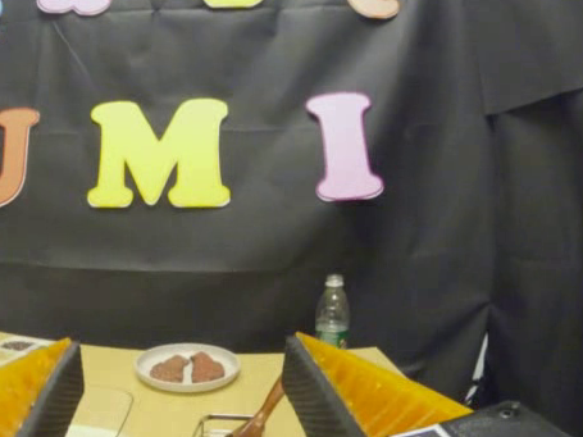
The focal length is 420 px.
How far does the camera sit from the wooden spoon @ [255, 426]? 38.6 cm, roughly.
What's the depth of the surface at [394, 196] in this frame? Its depth is about 101.7 cm.
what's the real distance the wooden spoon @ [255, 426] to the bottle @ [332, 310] Around 34.5 cm.
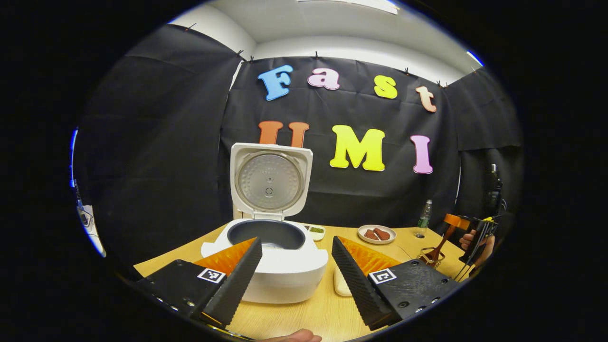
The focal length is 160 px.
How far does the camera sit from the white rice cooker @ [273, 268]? 17.1 cm, roughly.
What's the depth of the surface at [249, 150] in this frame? Its depth is about 38.0 cm.
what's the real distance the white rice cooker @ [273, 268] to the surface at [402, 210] Around 93.7 cm.
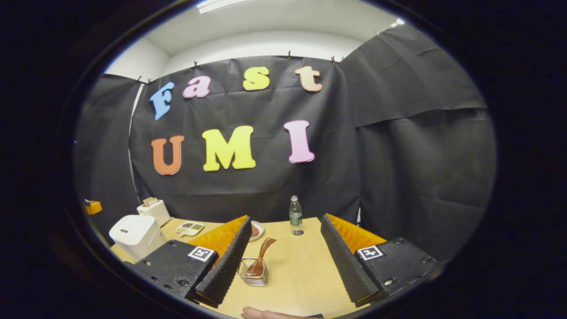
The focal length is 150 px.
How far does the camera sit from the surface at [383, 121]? 65.3 cm, roughly.
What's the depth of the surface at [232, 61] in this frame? Its depth is about 78.5 cm.
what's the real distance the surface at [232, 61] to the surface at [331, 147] Around 107.2 cm.
